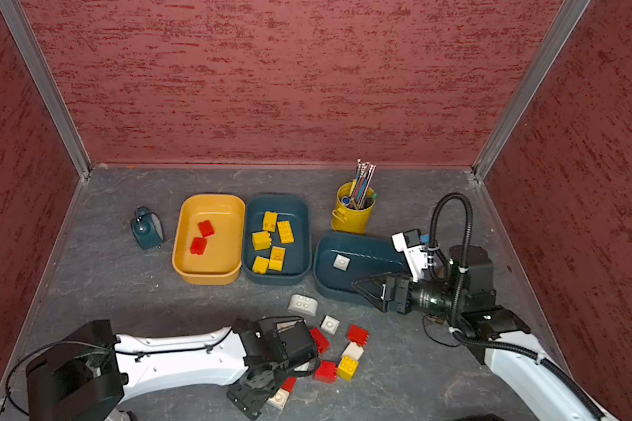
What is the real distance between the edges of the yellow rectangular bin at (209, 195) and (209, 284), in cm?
23.7
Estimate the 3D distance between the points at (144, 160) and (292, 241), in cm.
54.2
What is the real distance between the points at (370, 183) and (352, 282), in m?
0.350
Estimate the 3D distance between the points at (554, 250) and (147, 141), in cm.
109.3
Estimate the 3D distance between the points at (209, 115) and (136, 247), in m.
0.401
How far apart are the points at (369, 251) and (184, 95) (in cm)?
62.1
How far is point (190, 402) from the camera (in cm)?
82.2
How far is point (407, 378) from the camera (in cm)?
86.3
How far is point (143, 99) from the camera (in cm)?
109.5
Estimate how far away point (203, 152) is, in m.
1.246
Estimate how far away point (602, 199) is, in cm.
83.5
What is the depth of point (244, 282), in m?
1.000
